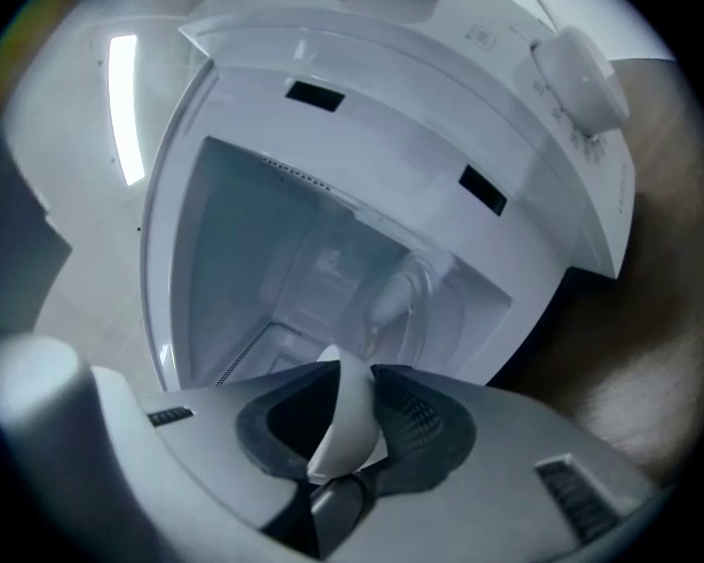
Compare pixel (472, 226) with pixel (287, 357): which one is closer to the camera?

pixel (472, 226)

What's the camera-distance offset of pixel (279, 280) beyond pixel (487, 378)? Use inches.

9.1in

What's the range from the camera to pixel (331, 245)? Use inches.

12.7in

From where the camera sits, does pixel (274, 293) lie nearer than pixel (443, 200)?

no

